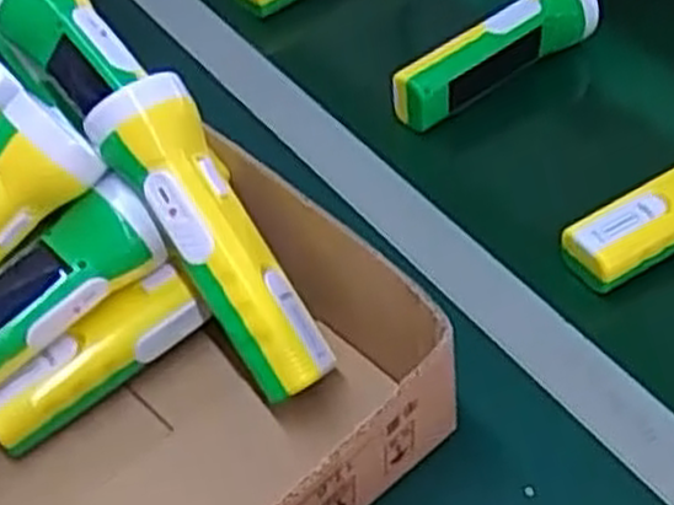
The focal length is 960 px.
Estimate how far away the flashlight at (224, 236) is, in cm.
46.7
